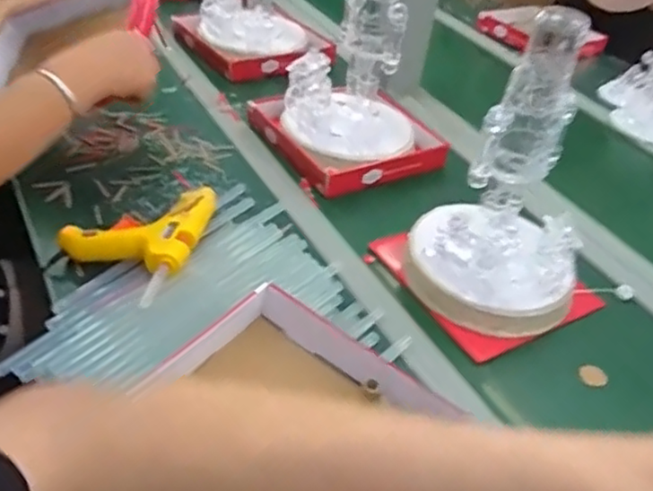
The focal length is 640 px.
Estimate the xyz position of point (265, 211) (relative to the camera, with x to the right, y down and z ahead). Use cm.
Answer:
(-7.8, -4.4, 83.8)

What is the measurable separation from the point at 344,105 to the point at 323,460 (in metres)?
0.795

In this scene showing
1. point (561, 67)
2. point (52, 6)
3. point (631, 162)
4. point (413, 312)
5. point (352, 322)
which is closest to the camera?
point (561, 67)

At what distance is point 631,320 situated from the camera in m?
0.808

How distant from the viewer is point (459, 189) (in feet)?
3.146

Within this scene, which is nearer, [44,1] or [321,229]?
[321,229]

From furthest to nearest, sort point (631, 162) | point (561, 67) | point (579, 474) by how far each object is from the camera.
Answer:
point (631, 162), point (561, 67), point (579, 474)

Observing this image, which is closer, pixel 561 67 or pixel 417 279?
pixel 561 67

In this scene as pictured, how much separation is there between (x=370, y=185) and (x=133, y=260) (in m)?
0.366

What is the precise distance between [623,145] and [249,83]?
75.9 centimetres

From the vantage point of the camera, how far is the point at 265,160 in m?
0.943

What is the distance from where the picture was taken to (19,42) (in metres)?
0.912

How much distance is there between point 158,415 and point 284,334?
1.316ft

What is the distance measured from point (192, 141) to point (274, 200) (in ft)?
0.637

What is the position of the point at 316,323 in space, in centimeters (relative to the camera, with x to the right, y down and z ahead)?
(-1.0, 8.1, 67.1)

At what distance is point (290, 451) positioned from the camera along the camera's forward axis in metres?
0.273

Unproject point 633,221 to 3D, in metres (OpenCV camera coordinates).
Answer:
(0.625, -0.049, 1.264)

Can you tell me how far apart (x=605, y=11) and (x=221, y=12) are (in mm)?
962

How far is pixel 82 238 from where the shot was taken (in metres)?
0.726

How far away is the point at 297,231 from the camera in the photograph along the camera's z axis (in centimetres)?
80.7

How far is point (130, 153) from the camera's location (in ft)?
3.058

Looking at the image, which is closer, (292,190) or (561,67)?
(561,67)

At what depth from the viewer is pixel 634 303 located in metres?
0.805
